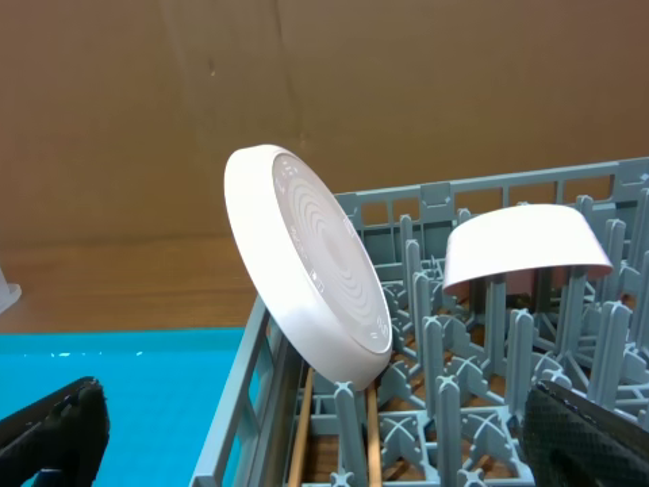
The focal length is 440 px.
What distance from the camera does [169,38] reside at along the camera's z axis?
0.57 m

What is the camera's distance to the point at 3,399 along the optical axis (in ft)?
1.31

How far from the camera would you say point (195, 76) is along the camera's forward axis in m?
0.58

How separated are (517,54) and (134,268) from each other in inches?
22.63

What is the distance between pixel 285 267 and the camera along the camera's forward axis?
22.8 centimetres

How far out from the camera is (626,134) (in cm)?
53.5

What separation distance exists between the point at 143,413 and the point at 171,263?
0.997ft

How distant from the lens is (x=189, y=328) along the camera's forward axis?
46.6 cm

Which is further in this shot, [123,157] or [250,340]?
[123,157]

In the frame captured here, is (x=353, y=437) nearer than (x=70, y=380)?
Yes

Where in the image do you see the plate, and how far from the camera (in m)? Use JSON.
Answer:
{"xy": [311, 264], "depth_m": 0.251}

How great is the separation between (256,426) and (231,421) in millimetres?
39

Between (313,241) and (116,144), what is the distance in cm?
50.6

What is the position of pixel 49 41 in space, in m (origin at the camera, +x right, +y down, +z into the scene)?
(-0.383, -0.282, 0.595)

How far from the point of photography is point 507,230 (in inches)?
11.80

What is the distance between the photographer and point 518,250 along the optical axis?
0.945 feet

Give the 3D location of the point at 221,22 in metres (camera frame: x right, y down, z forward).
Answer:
(-0.131, -0.279, 0.546)

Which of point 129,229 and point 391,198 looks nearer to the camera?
point 391,198
